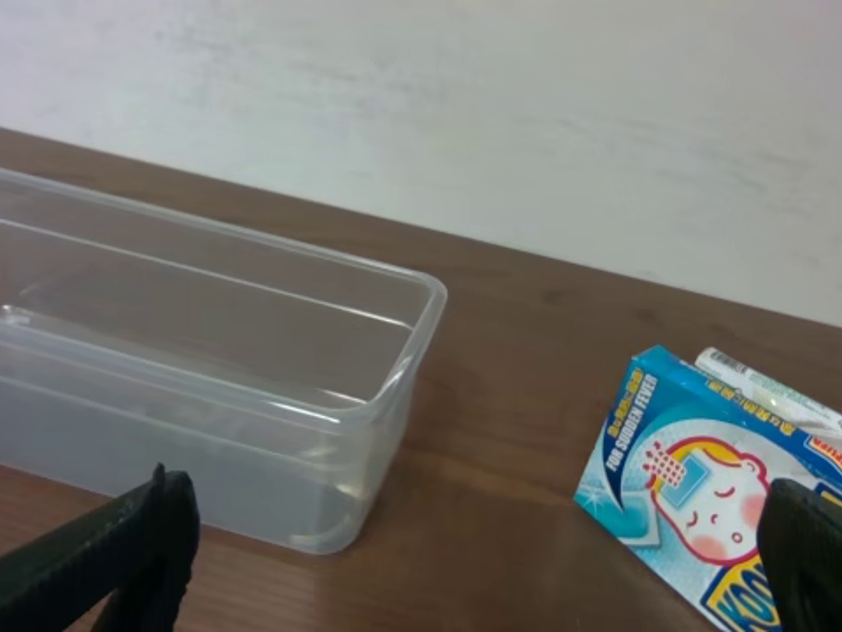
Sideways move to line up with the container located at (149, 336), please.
216 mm left

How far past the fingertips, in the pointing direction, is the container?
258 mm

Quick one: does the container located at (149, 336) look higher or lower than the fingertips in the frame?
higher

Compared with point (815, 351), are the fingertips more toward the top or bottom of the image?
bottom

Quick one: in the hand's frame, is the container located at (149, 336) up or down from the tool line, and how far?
96 mm down

